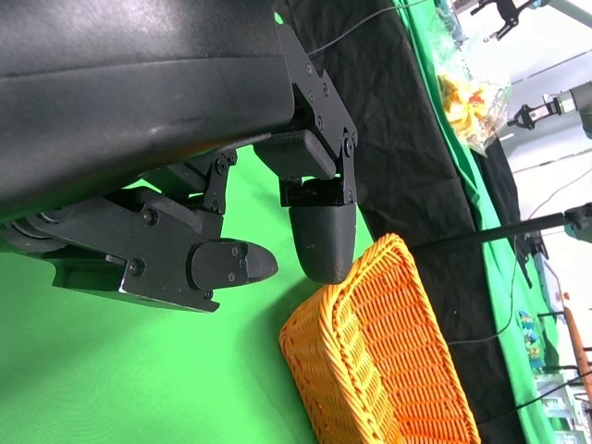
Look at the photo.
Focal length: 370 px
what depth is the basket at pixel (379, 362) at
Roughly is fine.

43 cm

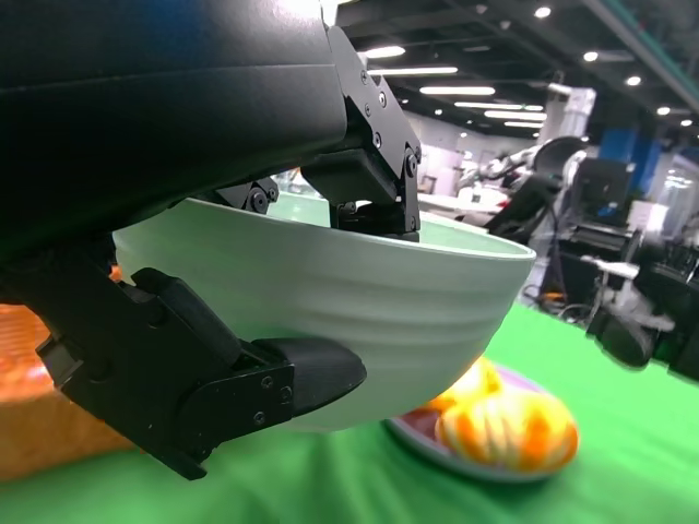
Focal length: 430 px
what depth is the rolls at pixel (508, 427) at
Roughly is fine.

31 cm

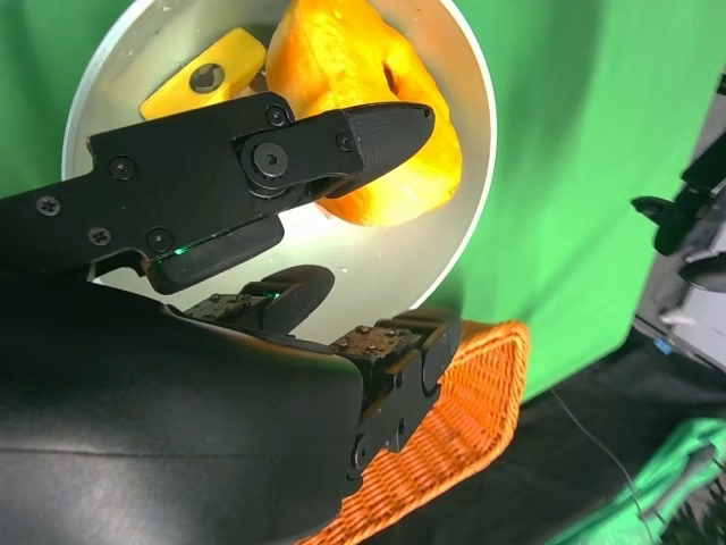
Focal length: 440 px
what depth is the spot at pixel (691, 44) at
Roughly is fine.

42 cm

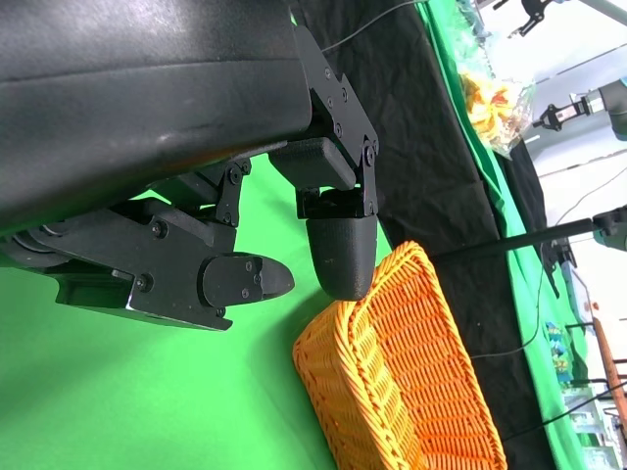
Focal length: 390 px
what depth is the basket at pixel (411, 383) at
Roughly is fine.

43 cm

